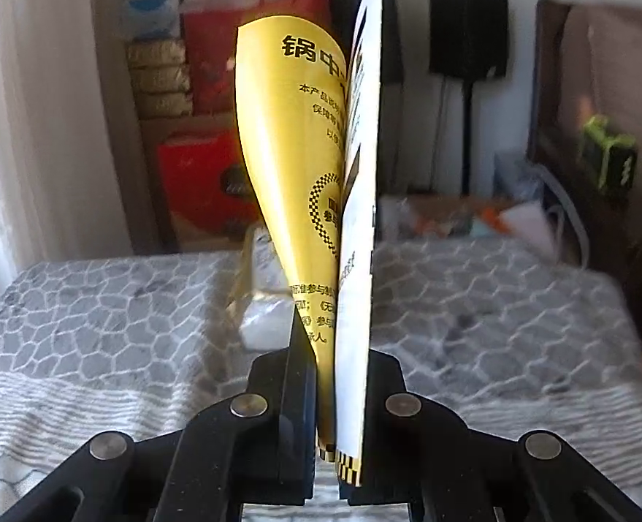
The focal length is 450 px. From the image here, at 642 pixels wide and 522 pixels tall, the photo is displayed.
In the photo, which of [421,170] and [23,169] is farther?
[421,170]

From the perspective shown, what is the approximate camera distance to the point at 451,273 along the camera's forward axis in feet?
1.37

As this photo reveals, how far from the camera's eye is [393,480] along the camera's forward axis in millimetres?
70

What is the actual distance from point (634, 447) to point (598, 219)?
0.47 m

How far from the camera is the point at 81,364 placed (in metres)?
0.33

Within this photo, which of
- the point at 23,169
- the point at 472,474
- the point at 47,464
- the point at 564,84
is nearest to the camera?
the point at 472,474

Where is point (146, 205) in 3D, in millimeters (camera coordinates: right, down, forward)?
(-332, -100, 809)

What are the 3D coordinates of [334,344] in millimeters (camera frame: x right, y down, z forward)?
(3, 18, 94)

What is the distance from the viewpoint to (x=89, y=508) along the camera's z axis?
54mm

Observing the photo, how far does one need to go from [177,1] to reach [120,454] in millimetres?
855

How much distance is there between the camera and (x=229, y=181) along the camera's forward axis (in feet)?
2.46

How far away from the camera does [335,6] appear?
2.519 feet

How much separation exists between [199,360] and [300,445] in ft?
0.84

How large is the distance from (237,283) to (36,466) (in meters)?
0.21

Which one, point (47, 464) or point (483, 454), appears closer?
point (483, 454)

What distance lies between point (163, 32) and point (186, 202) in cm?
32.8

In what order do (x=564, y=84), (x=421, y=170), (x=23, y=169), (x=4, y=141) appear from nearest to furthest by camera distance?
(x=4, y=141), (x=23, y=169), (x=564, y=84), (x=421, y=170)

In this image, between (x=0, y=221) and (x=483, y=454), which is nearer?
(x=483, y=454)

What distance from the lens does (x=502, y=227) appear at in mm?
819

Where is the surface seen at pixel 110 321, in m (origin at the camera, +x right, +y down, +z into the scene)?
(-0.193, 0.060, 0.384)

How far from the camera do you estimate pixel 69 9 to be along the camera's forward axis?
49.6 centimetres

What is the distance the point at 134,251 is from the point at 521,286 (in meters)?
0.60

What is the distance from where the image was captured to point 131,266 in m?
0.47
